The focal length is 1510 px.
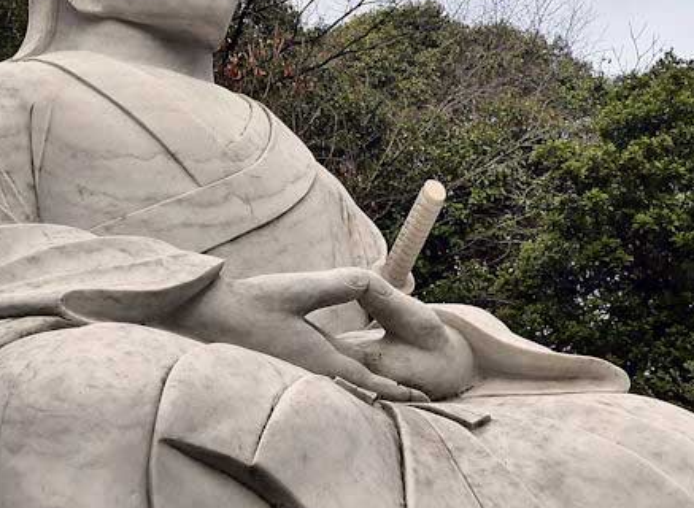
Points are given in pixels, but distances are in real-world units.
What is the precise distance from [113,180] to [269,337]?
0.73m

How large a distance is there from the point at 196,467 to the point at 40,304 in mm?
644

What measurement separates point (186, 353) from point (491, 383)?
1396mm

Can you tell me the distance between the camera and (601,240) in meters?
13.8

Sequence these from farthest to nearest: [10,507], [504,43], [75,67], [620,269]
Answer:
[504,43] → [620,269] → [75,67] → [10,507]

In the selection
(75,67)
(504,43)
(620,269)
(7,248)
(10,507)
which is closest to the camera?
(10,507)

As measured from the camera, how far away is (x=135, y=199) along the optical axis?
421 cm

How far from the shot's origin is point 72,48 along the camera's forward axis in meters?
4.75

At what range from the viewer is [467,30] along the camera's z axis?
19.3 metres

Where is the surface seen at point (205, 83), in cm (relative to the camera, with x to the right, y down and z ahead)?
(-45, -54, 478)

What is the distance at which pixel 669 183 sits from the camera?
46.3 feet

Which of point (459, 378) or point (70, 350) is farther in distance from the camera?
point (459, 378)

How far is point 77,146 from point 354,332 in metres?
0.95

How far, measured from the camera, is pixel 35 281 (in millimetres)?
3599

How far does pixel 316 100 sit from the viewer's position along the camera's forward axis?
14.8 metres

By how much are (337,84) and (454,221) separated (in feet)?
6.12

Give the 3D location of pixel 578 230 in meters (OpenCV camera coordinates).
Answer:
(2.10, -0.21, 13.94)

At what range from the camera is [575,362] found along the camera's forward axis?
432 cm

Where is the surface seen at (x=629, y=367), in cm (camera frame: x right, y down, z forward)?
(252, 101, 1374)

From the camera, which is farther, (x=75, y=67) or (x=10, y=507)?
(x=75, y=67)

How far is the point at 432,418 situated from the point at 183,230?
3.03 feet

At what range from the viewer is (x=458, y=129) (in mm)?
15749

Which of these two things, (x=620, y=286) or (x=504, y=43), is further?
(x=504, y=43)
